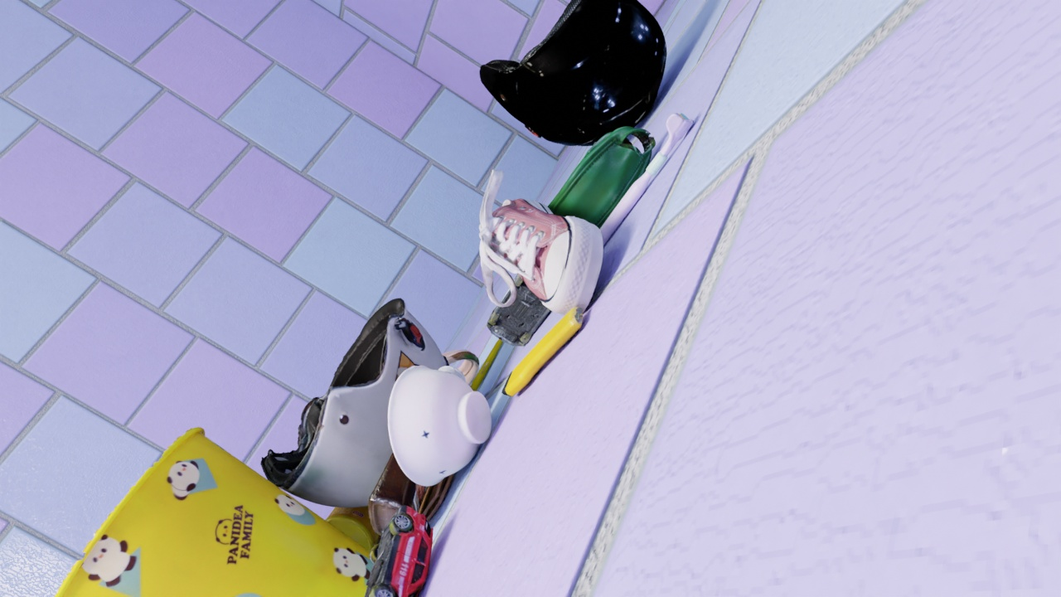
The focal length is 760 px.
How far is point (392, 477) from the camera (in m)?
0.773
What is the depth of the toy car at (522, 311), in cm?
85.2
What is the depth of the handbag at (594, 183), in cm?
82.2
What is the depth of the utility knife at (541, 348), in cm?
67.0
